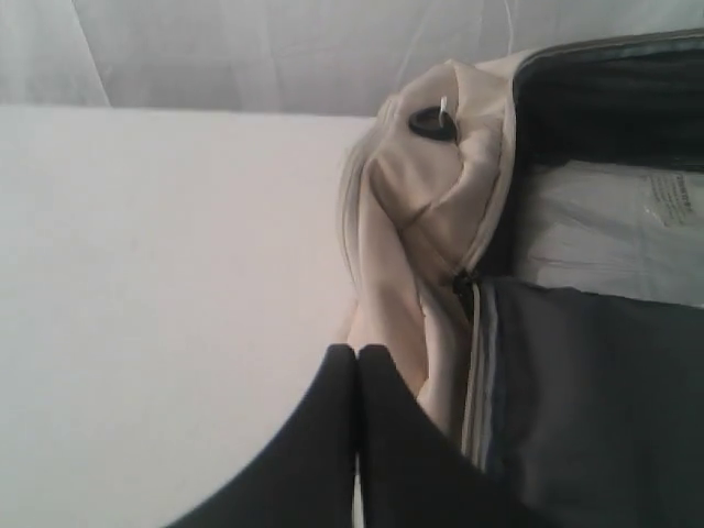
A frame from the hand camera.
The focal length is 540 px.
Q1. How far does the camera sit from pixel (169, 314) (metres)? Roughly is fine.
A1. ~0.42 metres

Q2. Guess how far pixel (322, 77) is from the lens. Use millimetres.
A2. ~756 millimetres

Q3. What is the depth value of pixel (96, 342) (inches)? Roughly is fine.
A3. ~16 inches

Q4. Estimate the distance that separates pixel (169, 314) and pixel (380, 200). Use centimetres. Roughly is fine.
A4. ~22 centimetres

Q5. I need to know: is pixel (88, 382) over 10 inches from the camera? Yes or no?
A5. Yes

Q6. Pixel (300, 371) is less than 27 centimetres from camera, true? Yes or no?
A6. No

